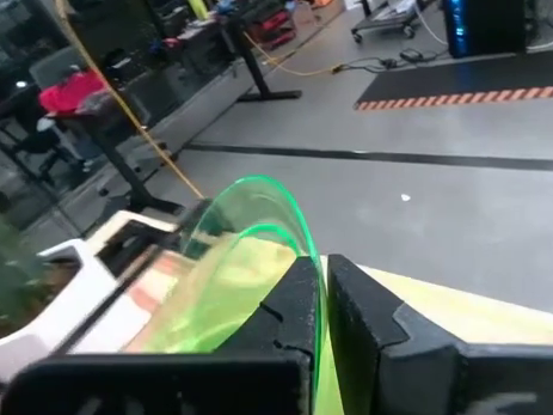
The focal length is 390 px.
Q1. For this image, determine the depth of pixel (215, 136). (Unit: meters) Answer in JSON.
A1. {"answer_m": 3.076}

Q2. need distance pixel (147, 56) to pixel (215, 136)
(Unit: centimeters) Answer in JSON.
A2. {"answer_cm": 104.6}

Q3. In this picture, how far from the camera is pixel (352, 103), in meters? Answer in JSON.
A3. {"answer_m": 2.564}

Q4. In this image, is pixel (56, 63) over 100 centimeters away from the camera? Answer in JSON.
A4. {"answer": true}

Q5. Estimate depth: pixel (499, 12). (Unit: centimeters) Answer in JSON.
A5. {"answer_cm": 216.5}

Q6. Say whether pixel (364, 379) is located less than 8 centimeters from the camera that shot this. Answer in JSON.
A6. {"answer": true}

